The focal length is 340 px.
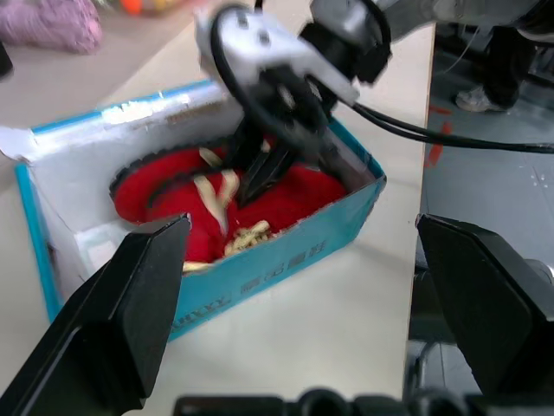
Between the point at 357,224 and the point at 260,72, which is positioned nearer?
the point at 260,72

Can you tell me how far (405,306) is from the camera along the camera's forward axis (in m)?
0.241

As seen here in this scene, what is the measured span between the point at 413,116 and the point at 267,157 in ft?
0.741

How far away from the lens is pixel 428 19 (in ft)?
0.788

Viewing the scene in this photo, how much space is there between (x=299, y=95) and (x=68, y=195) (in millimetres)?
172

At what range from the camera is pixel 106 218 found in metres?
0.265

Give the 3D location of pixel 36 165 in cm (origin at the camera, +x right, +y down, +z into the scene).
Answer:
(-15.0, -2.7, 20.9)

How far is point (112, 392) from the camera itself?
0.064 meters

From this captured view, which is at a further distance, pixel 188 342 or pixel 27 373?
pixel 188 342

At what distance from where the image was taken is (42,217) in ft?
0.633

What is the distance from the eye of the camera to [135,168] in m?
0.247

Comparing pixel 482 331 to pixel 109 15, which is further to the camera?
pixel 109 15

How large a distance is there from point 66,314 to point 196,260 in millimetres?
164

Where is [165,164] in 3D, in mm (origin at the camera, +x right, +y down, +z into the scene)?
(-84, -33, 255)

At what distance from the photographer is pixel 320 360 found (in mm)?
217

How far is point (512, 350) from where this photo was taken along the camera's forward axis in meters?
0.063

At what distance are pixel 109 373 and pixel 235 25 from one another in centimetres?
16.6

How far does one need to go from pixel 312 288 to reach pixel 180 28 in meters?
0.444

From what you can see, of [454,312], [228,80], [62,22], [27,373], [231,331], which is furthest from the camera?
[62,22]

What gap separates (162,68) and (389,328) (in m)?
0.395

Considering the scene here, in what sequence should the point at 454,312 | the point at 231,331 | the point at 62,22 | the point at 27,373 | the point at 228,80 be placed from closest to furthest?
the point at 27,373, the point at 454,312, the point at 228,80, the point at 231,331, the point at 62,22

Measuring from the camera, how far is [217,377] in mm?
208

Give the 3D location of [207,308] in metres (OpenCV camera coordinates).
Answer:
(-0.044, 0.062, 0.212)
